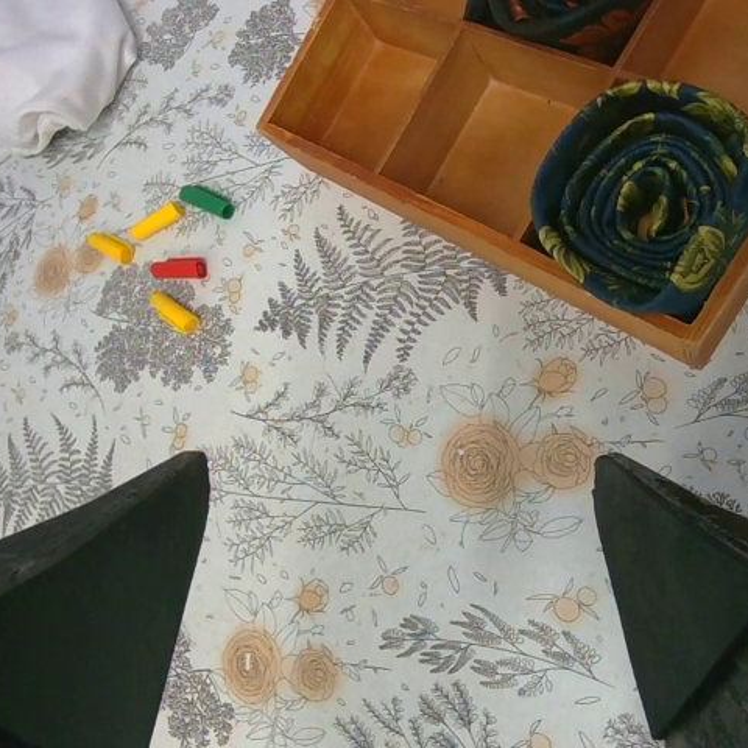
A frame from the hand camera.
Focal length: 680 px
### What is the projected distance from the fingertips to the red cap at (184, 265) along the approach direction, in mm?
The red cap at (184, 265): 249mm.

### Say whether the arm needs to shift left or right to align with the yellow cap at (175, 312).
Left.

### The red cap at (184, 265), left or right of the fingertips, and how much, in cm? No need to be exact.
From here, 14cm to the left.

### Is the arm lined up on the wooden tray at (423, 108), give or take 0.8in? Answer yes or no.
no

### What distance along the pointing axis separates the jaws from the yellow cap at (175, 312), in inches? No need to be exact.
About 9in.

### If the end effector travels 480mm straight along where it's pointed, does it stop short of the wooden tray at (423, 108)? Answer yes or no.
no

